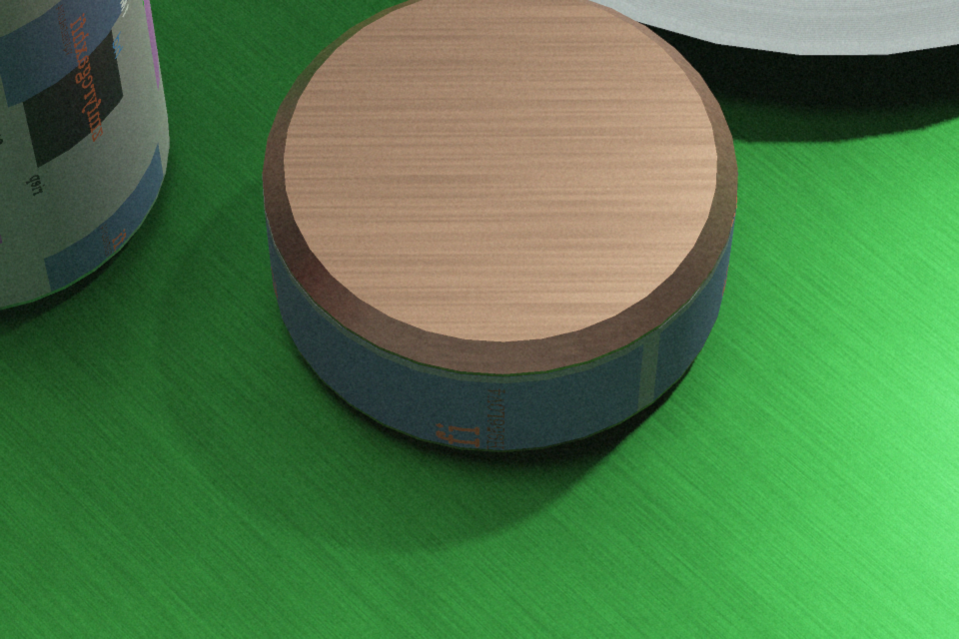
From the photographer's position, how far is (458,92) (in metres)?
0.51

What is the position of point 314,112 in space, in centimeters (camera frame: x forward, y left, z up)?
(50.3, 3.0, 3.7)

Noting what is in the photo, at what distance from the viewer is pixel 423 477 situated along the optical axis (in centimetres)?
50.3

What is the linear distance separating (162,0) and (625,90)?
10.8 cm

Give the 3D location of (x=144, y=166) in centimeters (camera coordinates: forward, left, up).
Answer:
(51.8, 6.2, 2.8)

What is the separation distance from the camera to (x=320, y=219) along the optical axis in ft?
1.61

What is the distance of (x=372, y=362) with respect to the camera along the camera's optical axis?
1.600 ft

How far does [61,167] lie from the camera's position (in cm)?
49.1

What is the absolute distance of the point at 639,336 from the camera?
1.583 feet

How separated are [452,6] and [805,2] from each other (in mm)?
74

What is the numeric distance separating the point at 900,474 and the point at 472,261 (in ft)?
0.29

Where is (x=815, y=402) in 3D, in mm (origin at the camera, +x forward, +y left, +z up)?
(512, -61, -15)

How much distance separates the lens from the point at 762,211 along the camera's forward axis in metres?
0.53

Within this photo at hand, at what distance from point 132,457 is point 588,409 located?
0.08m

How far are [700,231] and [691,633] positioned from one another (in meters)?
0.07

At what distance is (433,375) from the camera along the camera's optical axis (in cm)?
48.2

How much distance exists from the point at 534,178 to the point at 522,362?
37mm

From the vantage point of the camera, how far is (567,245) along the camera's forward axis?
488mm
